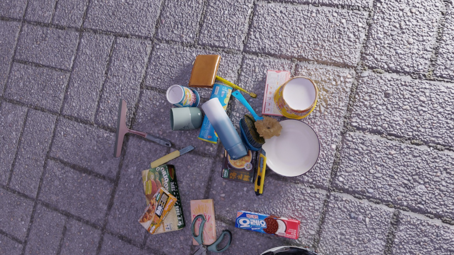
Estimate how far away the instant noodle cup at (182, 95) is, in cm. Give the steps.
Edge pixels: (166, 92), (199, 101)
Physical size across the view ≈ 12.7 cm
Size in pixels = √((199 - 166)² + (101 - 92)²) = 34 px
Focal length ≈ 330 px
Depth = focal length · physical size / size in pixels = 330 · 12.7 / 34 = 123.3 cm
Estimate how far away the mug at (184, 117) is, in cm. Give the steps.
Edge pixels: (169, 118), (202, 118)
Physical size across the view ≈ 12.0 cm
Size in pixels = 202 - 169 = 33 px
Depth = focal length · physical size / size in pixels = 330 · 12.0 / 33 = 120.0 cm
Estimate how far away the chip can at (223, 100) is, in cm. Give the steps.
Edge pixels: (223, 84), (207, 141)
Physical size across the view ≈ 21.5 cm
Size in pixels = √((223 - 207)² + (141 - 84)²) = 59 px
Depth = focal length · physical size / size in pixels = 330 · 21.5 / 59 = 120.3 cm
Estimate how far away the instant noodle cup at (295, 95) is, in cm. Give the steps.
Edge pixels: (273, 97), (317, 97)
Physical size across the view ≈ 14.0 cm
Size in pixels = 317 - 273 = 44 px
Depth = focal length · physical size / size in pixels = 330 · 14.0 / 44 = 105.0 cm
